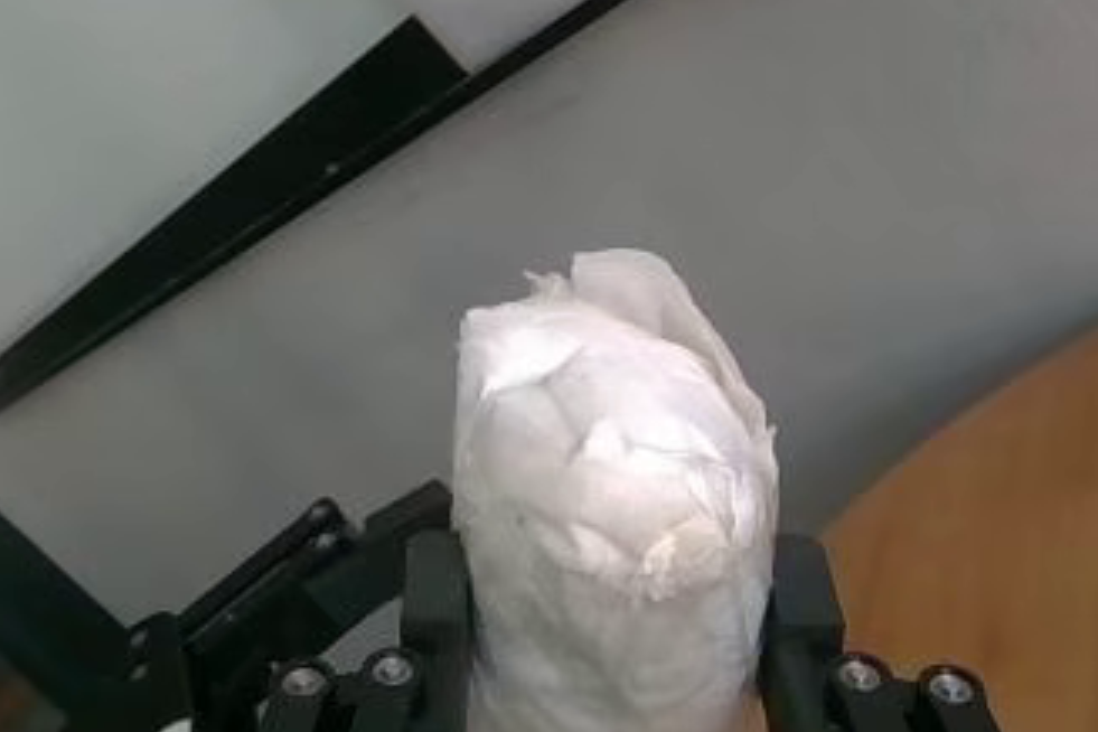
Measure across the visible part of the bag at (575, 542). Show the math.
Physical span: about 3.5 cm
Endpoints: (466, 545), (775, 539)
Apparent span = sqrt((775 - 466)^2 + (545 - 539)^2) = 309 px
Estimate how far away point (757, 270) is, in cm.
74.3
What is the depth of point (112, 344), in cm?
135.2
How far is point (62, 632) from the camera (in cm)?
207.0
